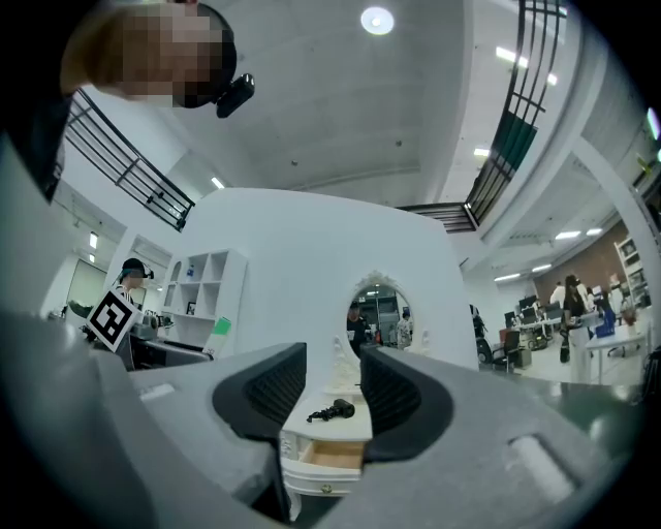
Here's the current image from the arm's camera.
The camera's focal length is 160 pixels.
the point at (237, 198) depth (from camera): 2.1 meters
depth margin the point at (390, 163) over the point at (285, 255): 2.9 meters
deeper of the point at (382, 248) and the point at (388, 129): The point at (388, 129)
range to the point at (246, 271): 1.5 meters
